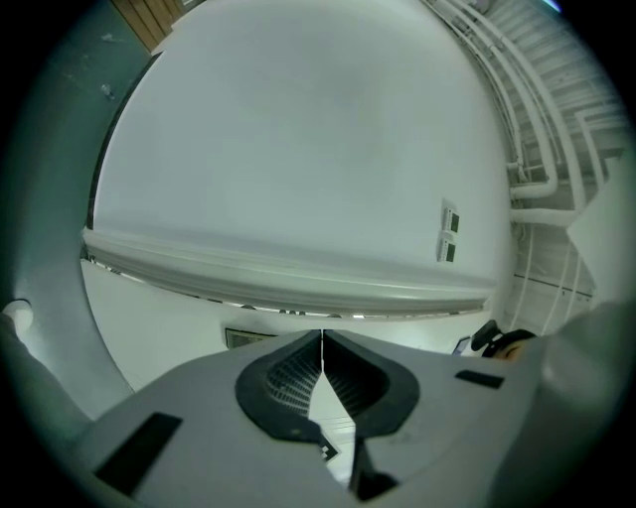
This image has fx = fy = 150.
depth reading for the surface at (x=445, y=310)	49 cm
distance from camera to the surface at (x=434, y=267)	47 cm
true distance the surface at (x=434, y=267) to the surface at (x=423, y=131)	52 cm
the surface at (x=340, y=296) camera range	38 cm
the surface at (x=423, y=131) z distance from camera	40 cm
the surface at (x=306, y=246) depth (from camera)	37 cm
